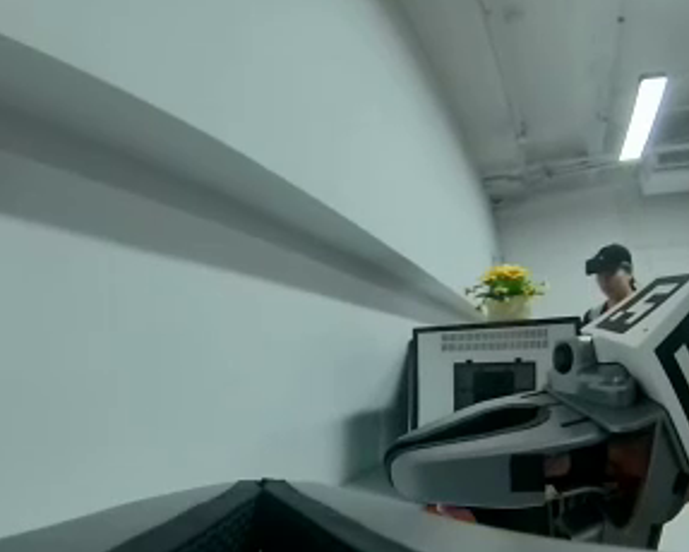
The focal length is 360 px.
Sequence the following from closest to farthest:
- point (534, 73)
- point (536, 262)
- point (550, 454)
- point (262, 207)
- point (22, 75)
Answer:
point (550, 454) < point (22, 75) < point (262, 207) < point (534, 73) < point (536, 262)

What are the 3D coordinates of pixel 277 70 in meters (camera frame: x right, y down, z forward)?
(-0.106, -0.366, 0.590)

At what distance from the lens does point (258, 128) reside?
1.758ft

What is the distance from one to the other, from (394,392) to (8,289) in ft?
3.723

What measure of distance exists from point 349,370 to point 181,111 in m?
0.769

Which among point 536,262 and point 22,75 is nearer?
point 22,75

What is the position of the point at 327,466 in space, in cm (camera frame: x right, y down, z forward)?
(-2.9, 50.1, 88.5)

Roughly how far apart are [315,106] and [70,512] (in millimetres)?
815

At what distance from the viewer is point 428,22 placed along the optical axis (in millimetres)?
1723

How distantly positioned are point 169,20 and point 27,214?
326mm

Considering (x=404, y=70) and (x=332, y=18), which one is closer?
(x=332, y=18)

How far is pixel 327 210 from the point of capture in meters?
0.720

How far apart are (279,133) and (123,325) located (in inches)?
15.74

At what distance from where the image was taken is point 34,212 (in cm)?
35.7

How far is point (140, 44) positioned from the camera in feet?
1.183

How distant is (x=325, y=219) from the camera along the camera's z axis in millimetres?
771

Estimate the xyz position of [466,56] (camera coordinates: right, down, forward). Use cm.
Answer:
(73.8, -124.5, 193.6)

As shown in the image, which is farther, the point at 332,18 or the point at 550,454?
the point at 332,18

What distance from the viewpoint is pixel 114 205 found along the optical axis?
0.456 metres

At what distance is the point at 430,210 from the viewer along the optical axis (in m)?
1.257

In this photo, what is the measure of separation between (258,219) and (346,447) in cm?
67.3

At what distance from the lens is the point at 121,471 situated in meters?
0.434

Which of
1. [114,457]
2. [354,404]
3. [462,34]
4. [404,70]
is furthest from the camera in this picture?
[462,34]
